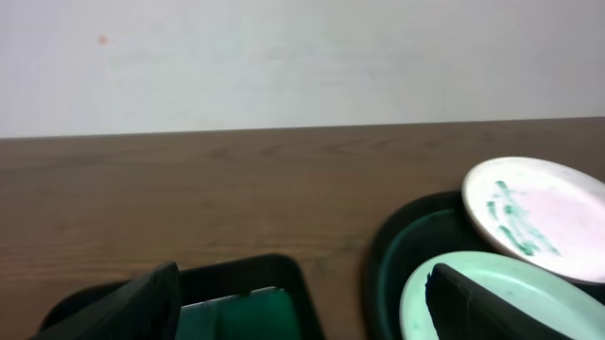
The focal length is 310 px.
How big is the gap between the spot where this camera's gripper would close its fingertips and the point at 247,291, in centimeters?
21.1

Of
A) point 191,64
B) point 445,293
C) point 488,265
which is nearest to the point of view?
point 445,293

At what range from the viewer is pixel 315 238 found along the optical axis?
1.176 feet

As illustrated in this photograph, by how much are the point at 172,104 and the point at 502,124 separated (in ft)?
2.278

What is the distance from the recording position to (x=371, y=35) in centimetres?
55.7

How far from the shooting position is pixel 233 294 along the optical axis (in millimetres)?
281

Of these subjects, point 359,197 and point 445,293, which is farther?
point 359,197

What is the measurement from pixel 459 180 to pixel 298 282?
12.99 inches

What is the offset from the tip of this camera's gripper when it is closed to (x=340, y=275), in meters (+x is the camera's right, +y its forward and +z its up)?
(0.038, 0.220, -0.074)

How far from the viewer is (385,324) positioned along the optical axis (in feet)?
0.846

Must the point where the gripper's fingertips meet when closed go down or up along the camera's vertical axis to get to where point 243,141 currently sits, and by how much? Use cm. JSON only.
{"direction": "up", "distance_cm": 8.9}

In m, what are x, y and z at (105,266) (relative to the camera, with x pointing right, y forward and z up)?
(-0.206, 0.314, -0.099)

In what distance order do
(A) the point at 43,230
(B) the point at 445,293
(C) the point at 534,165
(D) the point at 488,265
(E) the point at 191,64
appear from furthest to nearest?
(E) the point at 191,64
(C) the point at 534,165
(A) the point at 43,230
(D) the point at 488,265
(B) the point at 445,293

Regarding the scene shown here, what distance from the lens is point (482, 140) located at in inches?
23.96

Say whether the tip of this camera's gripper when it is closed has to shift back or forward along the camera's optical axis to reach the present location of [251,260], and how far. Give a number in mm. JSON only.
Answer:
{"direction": "forward", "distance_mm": 180}

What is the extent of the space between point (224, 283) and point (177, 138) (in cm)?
37.7

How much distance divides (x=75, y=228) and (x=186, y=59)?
31.4cm

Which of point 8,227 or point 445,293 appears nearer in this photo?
point 445,293

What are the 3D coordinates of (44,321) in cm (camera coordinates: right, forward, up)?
(-20.0, 23.4, -11.6)

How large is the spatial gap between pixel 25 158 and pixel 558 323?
0.729 meters

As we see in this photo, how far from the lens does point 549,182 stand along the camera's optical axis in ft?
1.317

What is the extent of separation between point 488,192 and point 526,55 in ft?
1.384

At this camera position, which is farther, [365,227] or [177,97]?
[177,97]

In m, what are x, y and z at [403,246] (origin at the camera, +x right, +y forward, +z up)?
(0.110, 0.343, -0.085)

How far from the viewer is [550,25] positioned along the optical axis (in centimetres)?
61.1

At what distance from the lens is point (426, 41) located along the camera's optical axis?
0.579 m

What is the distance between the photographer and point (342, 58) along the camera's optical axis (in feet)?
1.861
